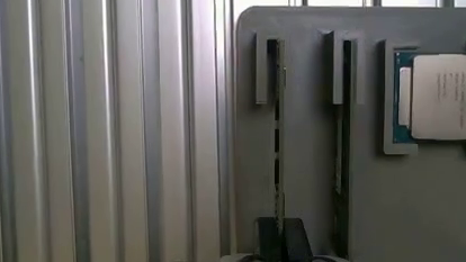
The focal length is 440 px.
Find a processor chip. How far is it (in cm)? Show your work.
Position in the image: (449, 82)
Edge pixels: (451, 54), (451, 139)
Apparent size = 139 - 54 = 85 px
Real size ≈ 4.2 cm
Distance = focal length · real size / apparent size = 440 · 4.2 / 85 = 21.7 cm
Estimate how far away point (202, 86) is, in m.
0.238
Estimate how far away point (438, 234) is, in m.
0.234
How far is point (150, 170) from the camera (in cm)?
24.0
